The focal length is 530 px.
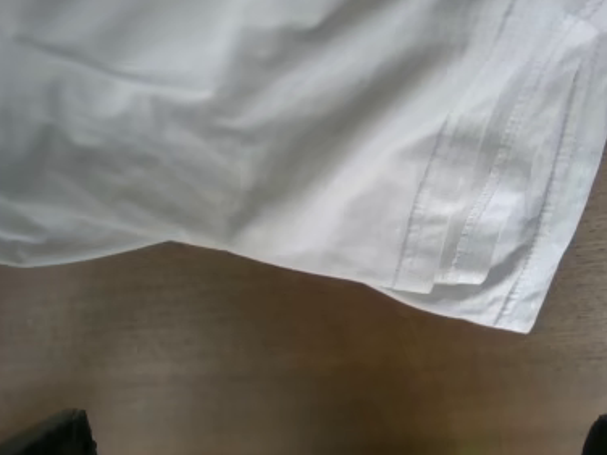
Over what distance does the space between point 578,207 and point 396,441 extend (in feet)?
0.626

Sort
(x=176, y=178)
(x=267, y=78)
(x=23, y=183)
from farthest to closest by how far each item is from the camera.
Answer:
(x=23, y=183) → (x=176, y=178) → (x=267, y=78)

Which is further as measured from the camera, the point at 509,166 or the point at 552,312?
the point at 552,312

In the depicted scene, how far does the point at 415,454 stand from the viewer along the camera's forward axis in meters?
0.338

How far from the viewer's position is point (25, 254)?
34.0 centimetres

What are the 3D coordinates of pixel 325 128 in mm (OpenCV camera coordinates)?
(11, -49, 260)

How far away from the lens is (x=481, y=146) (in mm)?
245

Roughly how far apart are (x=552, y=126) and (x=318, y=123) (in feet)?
0.360

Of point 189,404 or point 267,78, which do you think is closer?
point 267,78

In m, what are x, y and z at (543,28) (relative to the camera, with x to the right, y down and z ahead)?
(0.102, -0.085, 0.219)

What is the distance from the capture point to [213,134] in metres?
0.276

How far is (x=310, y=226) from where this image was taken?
11.22 inches

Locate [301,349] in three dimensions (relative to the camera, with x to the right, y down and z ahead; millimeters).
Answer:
(-1, 75, 322)

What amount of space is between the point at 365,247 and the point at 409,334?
0.061 m

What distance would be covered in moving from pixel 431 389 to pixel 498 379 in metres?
0.040

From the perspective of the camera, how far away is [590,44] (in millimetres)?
217

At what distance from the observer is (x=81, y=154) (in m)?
0.299

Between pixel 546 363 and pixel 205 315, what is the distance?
20.4 centimetres

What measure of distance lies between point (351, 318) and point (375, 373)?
0.042 metres

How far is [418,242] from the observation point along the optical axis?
0.898 feet

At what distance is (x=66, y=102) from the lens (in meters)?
0.288

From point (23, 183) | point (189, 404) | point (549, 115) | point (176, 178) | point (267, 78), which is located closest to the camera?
point (549, 115)
